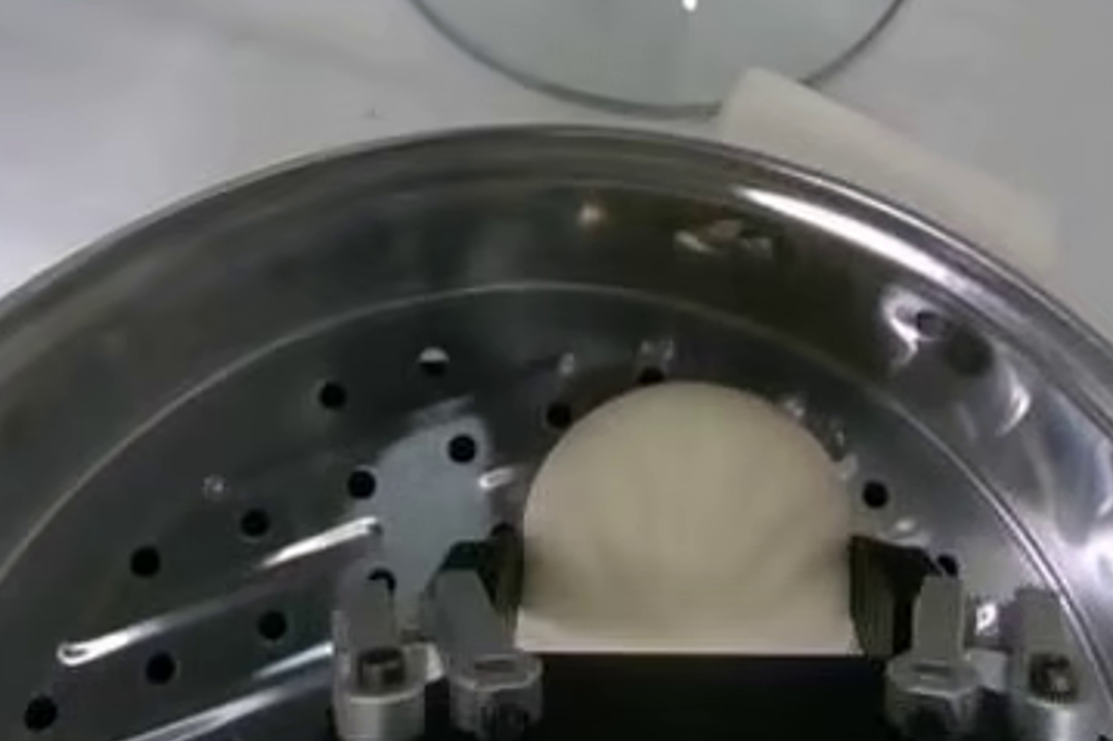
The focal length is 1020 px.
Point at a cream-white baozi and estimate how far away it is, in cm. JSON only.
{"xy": [671, 503], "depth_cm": 22.7}
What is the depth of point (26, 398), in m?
0.18
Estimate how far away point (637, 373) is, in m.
0.26
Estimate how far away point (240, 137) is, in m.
0.42
